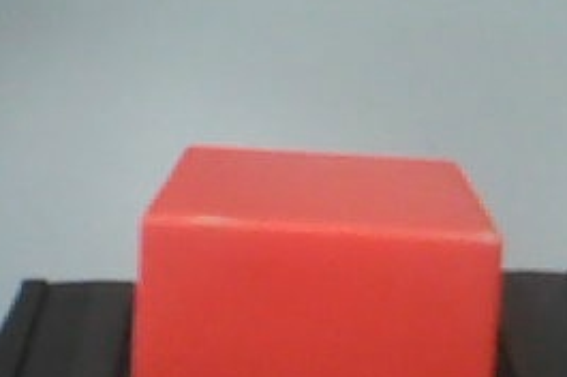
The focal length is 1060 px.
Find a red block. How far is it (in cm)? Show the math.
Pixel: (317, 294)
Edge pixels: (133, 350), (493, 372)
Apparent size = √((493 - 133)² + (372 - 350)²) = 361 px
Actual size ≈ 3.3 cm
Depth = focal length × actual size / apparent size = 1060 × 3.3 / 361 = 9.7 cm
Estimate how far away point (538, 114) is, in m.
1.429
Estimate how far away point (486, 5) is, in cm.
158.4
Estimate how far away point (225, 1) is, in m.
1.662
